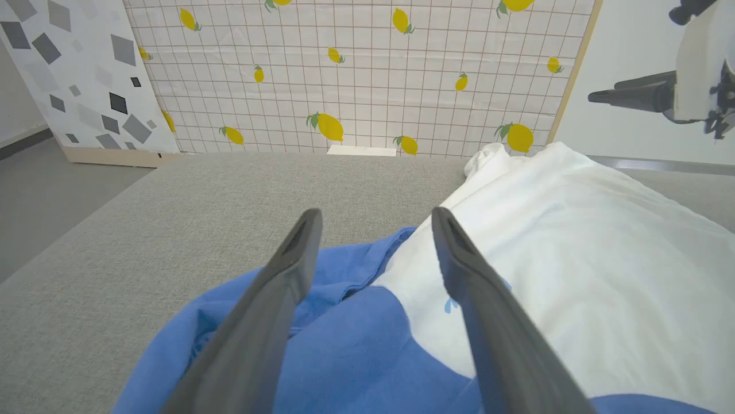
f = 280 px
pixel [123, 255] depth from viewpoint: 24.5 cm
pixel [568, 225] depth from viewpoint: 26.1 cm
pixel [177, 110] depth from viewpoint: 92.0 cm
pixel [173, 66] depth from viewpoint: 83.5 cm
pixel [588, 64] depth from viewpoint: 85.0 cm
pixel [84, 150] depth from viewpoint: 107.0 cm
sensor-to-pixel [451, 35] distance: 71.5 cm
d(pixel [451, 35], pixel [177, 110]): 88.2 cm
